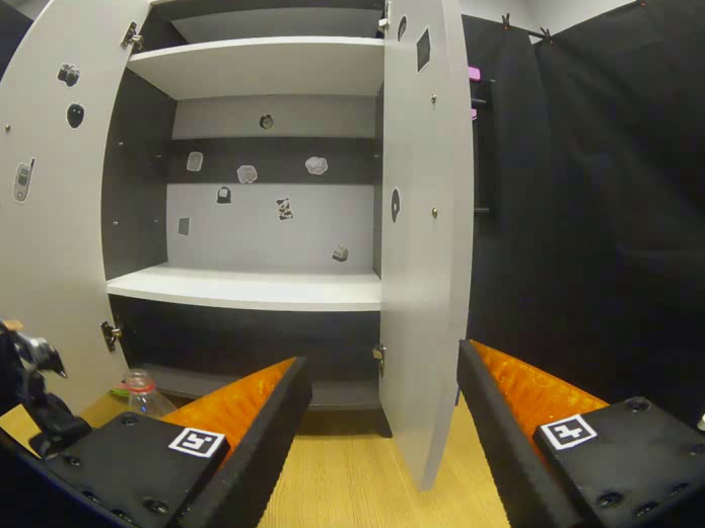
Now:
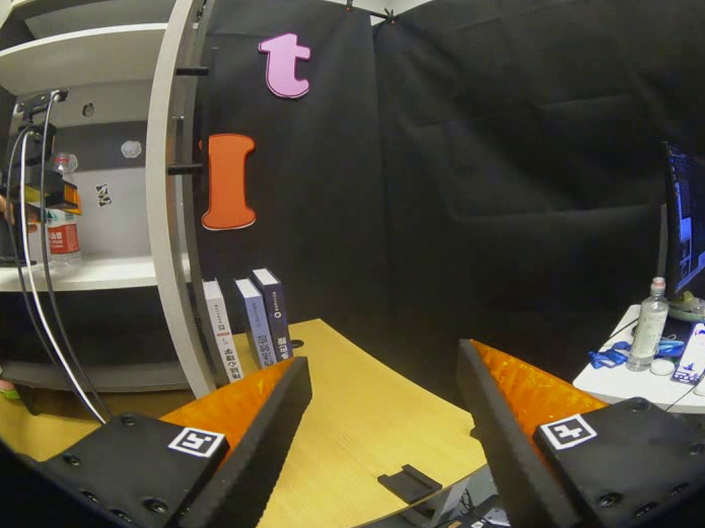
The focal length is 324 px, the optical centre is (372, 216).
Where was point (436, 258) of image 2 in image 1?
[602, 292]
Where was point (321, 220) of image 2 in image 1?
[497, 247]
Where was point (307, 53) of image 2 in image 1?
[478, 74]
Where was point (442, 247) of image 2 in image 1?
[610, 281]
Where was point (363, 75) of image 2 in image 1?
[535, 98]
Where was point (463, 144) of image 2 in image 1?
[636, 174]
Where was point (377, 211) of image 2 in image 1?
[550, 240]
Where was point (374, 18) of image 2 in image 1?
[533, 38]
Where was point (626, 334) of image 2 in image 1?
out of view
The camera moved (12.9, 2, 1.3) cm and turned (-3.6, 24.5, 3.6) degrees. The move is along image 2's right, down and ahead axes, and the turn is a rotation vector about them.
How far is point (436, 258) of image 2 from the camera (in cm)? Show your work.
Same point in image 1: (602, 292)
Lens distortion: too large to triangulate
Depth by eye ≈ 110.6 cm
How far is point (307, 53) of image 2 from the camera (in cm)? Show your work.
Same point in image 1: (478, 74)
Lens distortion: too large to triangulate
Depth by eye ≈ 95.8 cm
